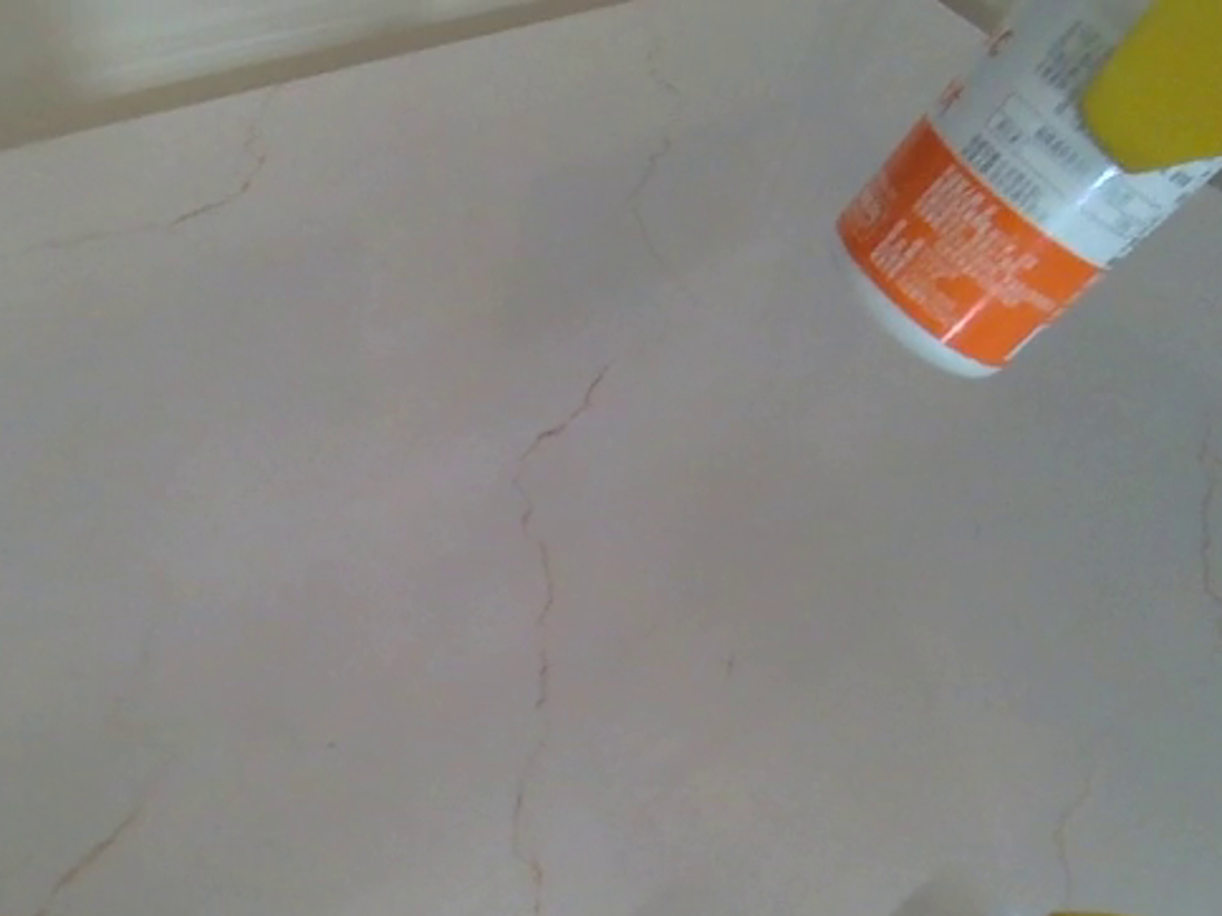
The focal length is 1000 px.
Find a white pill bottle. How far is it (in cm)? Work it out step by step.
Pixel: (998, 208)
Edge pixels: (945, 89), (1107, 268)
Apparent size = √((1107 − 945)² + (268 − 89)²) = 241 px
Actual size ≈ 4.3 cm
Distance = focal length × actual size / apparent size = 1000 × 4.3 / 241 = 17.8 cm
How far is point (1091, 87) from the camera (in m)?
0.15
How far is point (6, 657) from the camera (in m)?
0.28
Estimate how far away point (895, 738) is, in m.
0.31
